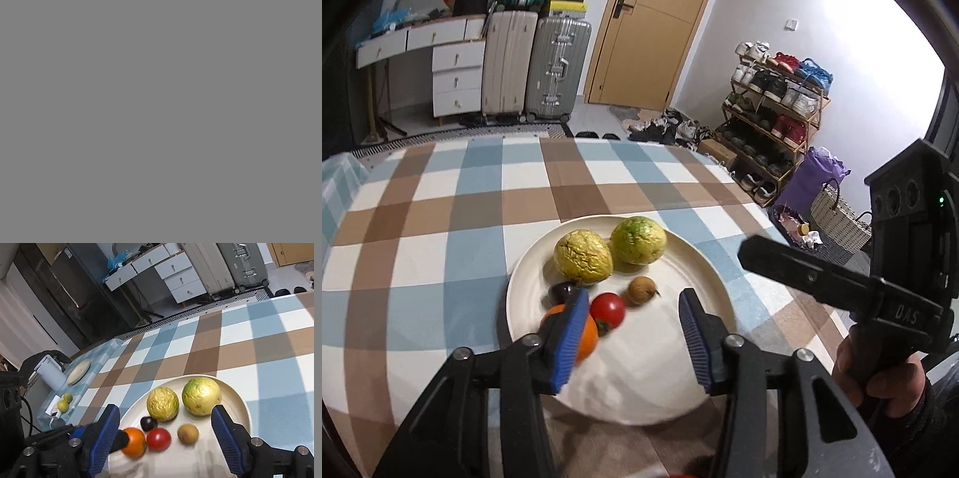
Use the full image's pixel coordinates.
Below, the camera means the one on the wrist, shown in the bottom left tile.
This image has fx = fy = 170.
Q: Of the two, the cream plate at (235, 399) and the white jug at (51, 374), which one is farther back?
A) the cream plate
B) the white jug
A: B
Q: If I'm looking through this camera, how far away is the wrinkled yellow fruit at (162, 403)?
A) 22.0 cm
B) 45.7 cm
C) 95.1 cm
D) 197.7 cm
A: A
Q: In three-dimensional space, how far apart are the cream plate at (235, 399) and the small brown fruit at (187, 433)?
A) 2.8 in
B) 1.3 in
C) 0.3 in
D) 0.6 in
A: A
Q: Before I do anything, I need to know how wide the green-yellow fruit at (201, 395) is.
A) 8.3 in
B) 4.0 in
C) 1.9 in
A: C
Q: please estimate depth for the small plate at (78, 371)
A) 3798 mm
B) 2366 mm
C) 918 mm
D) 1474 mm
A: C
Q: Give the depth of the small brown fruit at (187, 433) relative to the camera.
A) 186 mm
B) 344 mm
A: A
